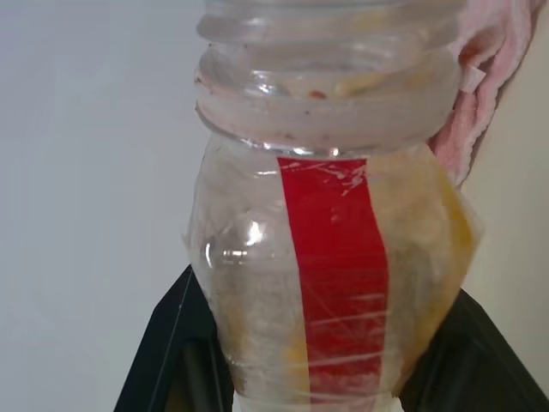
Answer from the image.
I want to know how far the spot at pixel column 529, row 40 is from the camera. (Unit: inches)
12.8 inches
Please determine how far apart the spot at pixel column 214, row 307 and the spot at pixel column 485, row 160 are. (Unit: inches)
13.6 inches
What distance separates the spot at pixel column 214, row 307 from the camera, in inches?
2.6 inches
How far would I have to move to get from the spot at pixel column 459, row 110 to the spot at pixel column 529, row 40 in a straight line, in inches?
3.3 inches
